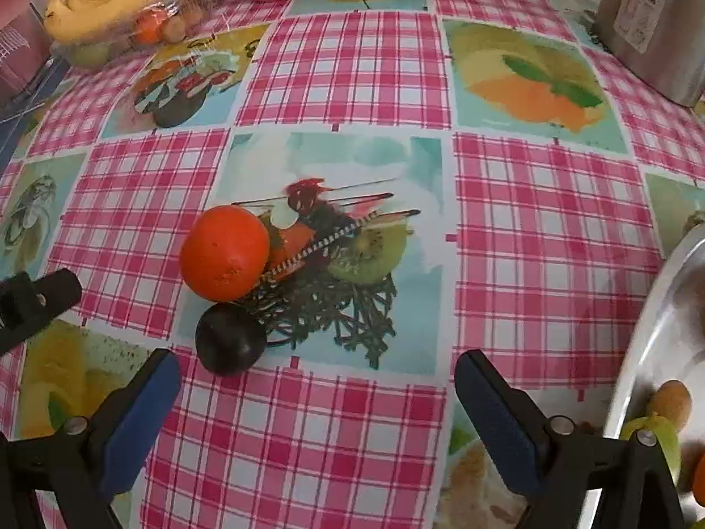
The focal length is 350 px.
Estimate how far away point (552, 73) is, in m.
0.165
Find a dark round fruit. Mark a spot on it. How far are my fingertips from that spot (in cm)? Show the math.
Where the fingertips would meet: at (318, 352), depth ≈ 12.9 cm
Dark round fruit: at (230, 340), depth ≈ 12.2 cm
Forward = object depth − fingertip depth = 12.2 − 12.9 = -0.7 cm
Right of the fingertips ≈ -3.2 cm
Down from the fingertips ≈ -0.6 cm
Total distance = √(forward² + right² + down²) = √((-0.7)² + (-3.2)² + (-0.6)²) = 3.3 cm
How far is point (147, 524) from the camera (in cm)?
11.3
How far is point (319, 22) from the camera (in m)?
0.218
